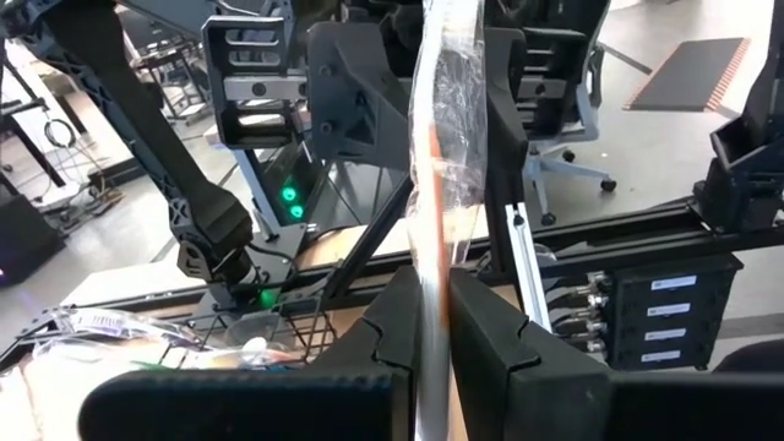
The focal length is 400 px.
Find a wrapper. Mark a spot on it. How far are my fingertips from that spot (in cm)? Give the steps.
Where the fingertips would meet: pixel (431, 293), depth ≈ 11.0 cm
Wrapper: pixel (447, 110), depth ≈ 11.5 cm
Forward = object depth − fingertip depth = 11.5 − 11.0 = 0.5 cm
Right of the fingertips ≈ 0.5 cm
Down from the fingertips ≈ -5.2 cm
Straight-line distance = √(forward² + right² + down²) = √(0.5² + 0.5² + (-5.2)²) = 5.2 cm
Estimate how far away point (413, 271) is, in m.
0.10
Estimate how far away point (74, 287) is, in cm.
243.3
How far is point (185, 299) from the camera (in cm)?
57.4
